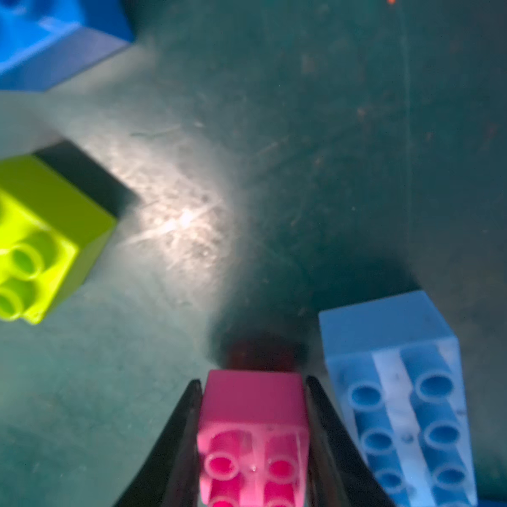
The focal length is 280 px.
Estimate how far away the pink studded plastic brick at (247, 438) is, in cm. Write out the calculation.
True size ≈ 2.8 cm
Opposite edges: (197, 438), (309, 438)
Apparent size = 309 − 197 = 112 px
Depth = focal length × true size ÷ apparent size = 280 × 2.8 ÷ 112 = 7.0 cm
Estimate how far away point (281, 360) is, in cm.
10.3
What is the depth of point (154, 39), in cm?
7.0
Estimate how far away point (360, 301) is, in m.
0.09
